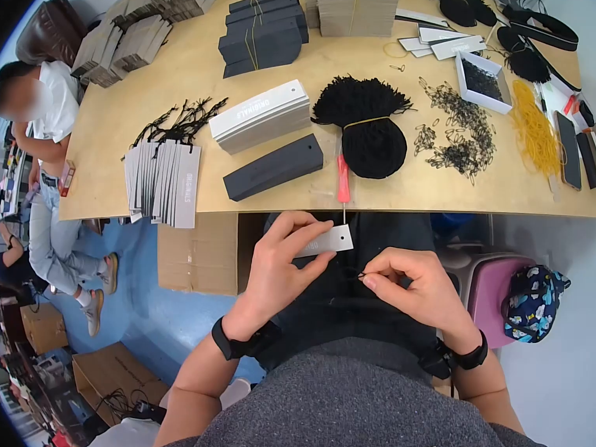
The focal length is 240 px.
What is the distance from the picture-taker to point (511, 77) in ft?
0.862

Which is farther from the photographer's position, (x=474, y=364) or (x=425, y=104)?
(x=425, y=104)

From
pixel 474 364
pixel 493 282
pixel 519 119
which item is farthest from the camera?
pixel 493 282

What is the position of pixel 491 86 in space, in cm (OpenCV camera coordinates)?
(33.7, -25.5, 27.2)

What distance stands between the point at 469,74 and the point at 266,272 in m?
0.456

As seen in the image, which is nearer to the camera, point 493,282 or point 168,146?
point 168,146

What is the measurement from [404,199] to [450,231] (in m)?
0.811

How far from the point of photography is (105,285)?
1.105 m

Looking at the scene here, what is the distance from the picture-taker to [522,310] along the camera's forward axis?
0.387m

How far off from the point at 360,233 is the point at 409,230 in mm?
120

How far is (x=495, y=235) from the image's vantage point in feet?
2.656

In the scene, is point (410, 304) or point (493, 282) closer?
point (410, 304)

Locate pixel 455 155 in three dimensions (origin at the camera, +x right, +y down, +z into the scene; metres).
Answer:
(0.222, -0.099, 0.280)

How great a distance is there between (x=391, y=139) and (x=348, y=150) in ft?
0.177

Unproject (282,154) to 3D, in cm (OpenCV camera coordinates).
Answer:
(-2.0, -8.2, 27.9)

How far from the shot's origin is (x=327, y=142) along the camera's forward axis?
317mm

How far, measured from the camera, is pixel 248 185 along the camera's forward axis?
28.6 centimetres

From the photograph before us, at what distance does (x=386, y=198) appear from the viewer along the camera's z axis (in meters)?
0.298

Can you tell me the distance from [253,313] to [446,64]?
501 mm

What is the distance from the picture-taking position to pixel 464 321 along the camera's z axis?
7.98 inches

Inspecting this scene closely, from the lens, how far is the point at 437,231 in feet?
2.986

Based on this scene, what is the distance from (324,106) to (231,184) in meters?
0.164

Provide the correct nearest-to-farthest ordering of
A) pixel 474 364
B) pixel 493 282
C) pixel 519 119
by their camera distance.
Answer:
pixel 474 364 < pixel 519 119 < pixel 493 282
